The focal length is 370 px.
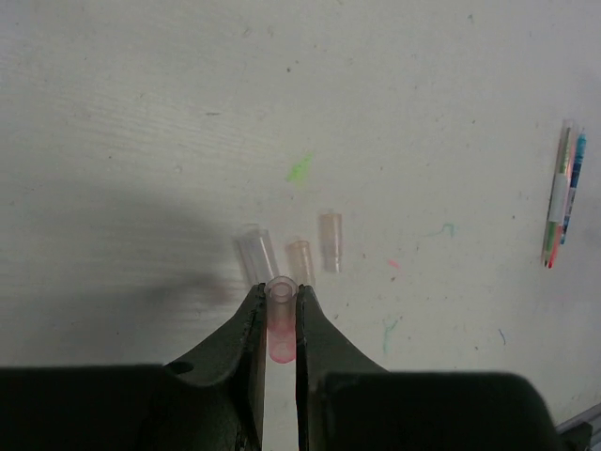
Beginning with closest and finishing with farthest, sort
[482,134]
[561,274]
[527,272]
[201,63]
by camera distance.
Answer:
[201,63]
[482,134]
[527,272]
[561,274]

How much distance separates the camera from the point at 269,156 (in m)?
0.178

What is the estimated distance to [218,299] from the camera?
0.568 ft

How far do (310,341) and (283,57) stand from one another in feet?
0.458

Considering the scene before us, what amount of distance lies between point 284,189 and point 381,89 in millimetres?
87

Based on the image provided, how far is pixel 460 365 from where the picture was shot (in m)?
0.309

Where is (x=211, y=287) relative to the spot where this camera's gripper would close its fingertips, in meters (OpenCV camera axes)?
(-0.036, 0.003, 0.022)

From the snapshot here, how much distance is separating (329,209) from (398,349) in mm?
121

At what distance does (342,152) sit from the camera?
0.203m

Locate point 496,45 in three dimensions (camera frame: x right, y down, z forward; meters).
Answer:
(0.143, -0.138, 0.273)

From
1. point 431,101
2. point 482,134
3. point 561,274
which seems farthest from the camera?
point 561,274

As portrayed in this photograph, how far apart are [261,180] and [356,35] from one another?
0.320ft

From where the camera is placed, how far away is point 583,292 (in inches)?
17.94

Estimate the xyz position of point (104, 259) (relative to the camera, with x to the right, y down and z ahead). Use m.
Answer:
(-0.080, 0.012, 0.143)

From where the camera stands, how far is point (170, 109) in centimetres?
14.9

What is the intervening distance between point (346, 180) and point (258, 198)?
0.057 meters

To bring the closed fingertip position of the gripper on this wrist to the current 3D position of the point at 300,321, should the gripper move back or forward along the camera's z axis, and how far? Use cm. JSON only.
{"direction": "back", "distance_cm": 4.6}

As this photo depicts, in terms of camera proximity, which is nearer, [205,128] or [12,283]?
[12,283]

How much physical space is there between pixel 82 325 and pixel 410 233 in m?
0.193

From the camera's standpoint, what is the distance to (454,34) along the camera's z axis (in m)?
0.243

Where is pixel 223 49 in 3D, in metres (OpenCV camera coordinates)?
(-0.036, -0.078, 0.158)

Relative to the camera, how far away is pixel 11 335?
13.0 centimetres

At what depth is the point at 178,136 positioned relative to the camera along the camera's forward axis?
0.500 feet

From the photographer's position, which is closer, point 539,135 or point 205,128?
point 205,128

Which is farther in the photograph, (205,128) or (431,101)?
(431,101)

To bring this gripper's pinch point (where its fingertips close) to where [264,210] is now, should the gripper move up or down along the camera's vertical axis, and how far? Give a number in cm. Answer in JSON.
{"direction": "up", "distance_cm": 3.3}

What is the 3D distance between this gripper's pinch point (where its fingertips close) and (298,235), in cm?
5.1
